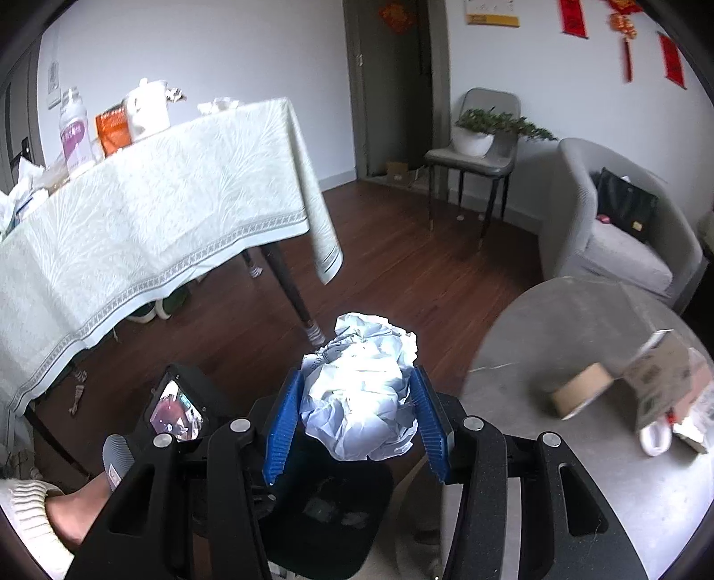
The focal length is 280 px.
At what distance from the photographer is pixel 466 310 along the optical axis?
3.125 feet

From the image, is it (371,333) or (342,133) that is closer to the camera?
(371,333)

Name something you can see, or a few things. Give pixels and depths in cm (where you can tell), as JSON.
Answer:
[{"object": "armchair", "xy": [625, 250]}, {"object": "cloth-covered table", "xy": [147, 214], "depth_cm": 33.9}]

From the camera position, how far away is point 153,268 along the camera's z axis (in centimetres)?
38.2

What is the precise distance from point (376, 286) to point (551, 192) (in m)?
0.868

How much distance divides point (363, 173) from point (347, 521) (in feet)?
7.757

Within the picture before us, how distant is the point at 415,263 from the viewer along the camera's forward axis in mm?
1201

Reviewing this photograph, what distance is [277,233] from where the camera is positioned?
52.4cm

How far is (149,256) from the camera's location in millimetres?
369

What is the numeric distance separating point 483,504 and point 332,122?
2.275 meters

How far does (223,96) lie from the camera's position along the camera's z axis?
1164mm

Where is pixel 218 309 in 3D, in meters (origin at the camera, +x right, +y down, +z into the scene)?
(-0.579, 0.038, 1.058)

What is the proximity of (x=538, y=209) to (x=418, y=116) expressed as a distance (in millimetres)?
1504

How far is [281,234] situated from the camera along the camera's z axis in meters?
0.528

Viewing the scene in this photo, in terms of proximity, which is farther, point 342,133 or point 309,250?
point 342,133

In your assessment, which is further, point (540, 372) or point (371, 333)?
point (540, 372)

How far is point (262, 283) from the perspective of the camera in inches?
45.93

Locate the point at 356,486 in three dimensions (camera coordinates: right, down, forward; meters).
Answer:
(0.000, 0.417, 0.516)
